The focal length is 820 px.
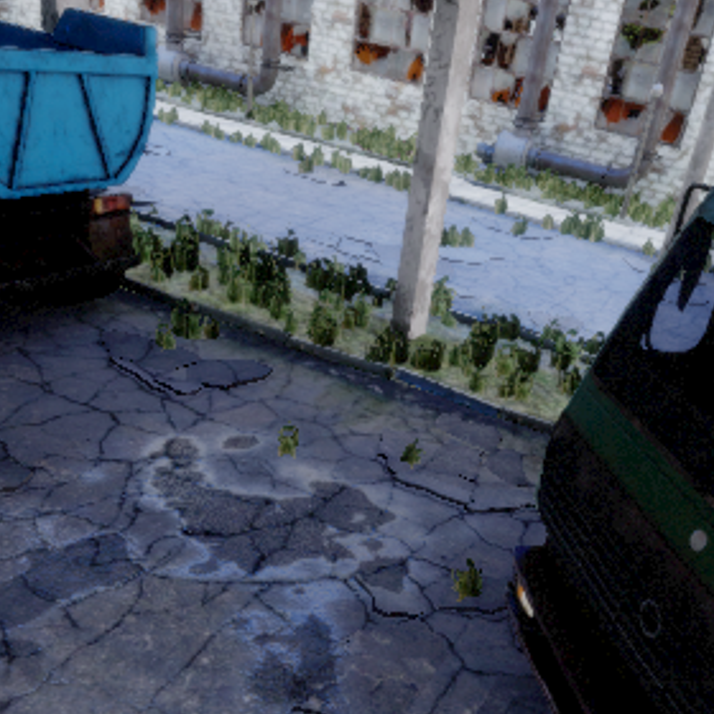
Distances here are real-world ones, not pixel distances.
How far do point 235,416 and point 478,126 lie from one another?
22874 mm

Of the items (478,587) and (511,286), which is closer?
(478,587)

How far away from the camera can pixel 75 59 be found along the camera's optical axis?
30.8ft

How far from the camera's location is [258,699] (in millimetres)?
5092

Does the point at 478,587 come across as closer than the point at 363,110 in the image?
Yes

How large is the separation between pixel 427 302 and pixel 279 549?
6.06 meters

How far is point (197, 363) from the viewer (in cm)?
1010

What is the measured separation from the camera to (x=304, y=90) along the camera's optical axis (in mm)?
32510

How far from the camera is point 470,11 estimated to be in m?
10.7

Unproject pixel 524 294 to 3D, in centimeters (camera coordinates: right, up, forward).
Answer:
(307, 103, 1508)

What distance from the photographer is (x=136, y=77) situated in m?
10.2

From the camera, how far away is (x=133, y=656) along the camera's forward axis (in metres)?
5.37

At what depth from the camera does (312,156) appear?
23512 mm

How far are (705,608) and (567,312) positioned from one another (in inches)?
467

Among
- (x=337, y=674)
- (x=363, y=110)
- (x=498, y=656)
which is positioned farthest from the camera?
(x=363, y=110)

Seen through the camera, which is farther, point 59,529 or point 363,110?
point 363,110

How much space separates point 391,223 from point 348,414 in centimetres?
1002

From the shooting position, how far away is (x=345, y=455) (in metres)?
8.43

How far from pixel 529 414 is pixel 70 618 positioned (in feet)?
20.0

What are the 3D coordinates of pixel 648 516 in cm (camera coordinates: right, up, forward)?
(129, -70, 343)

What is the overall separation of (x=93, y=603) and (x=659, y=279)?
4.38 m

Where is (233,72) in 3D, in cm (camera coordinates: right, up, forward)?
(-413, 963, 3263)

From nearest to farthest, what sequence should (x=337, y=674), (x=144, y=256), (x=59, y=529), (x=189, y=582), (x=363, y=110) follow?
(x=337, y=674) < (x=189, y=582) < (x=59, y=529) < (x=144, y=256) < (x=363, y=110)
